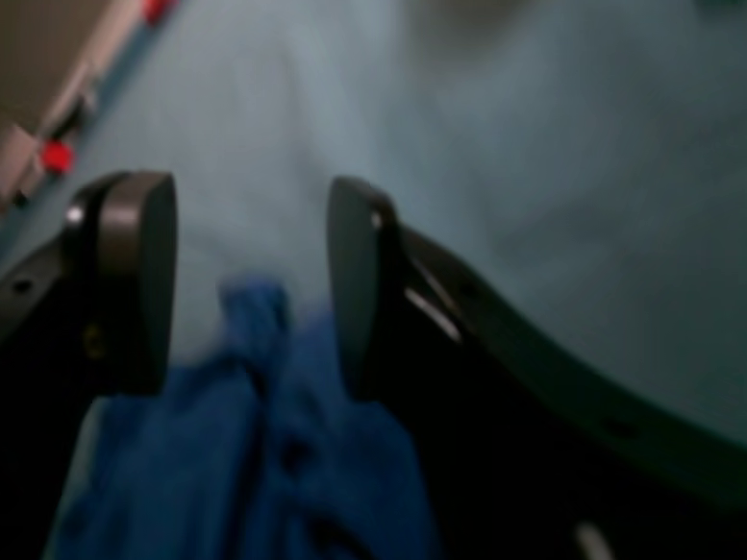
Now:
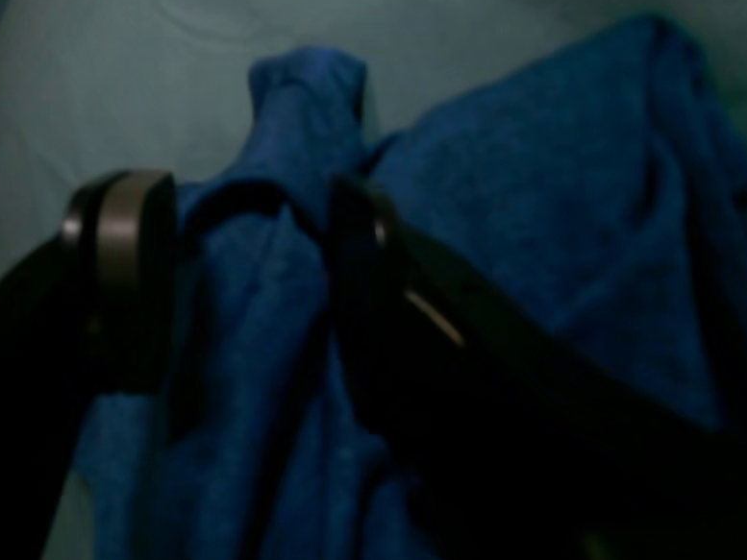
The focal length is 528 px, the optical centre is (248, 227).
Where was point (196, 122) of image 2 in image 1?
[182, 317]
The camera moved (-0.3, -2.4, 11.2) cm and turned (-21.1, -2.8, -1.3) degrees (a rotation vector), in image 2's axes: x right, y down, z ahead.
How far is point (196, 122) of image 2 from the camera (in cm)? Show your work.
Same point in image 1: (182, 317)
Lens distortion: small
Corrected for the turn = (182, 317) rotated by (21.1, 2.8, 1.3) degrees = (208, 119)
Parallax in x = 208 - 196 = 12 px
Pixels from centre = 208 - 248 = -40 px
Depth = (focal length × move right - pixels from centre × move ahead) / parallax = (528 × (-0.3) - (-40) × 11.2) / 12 = (-158.4 - (-448)) / 12 = 289.6 / 12 = 24.1 cm
